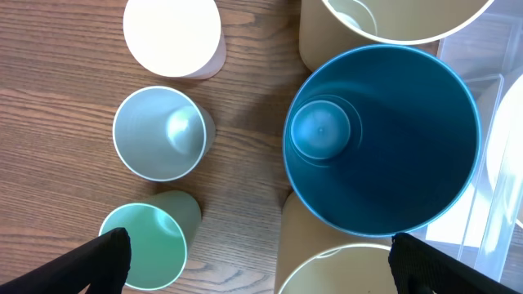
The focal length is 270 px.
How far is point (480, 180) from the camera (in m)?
0.279
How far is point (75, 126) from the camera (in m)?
0.302
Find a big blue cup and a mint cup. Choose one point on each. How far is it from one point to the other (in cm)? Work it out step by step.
Big blue cup: pixel (382, 133), depth ≈ 21.6 cm
Mint cup: pixel (160, 220), depth ≈ 30.4 cm
Difference in the image plane ≈ 23.5 cm
Depth difference = 30.4 − 21.6 = 8.8 cm
Total distance = √(difference in the image plane² + depth difference²) = √(23.5² + 8.8²) = 25.1 cm
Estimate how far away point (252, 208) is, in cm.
30.0
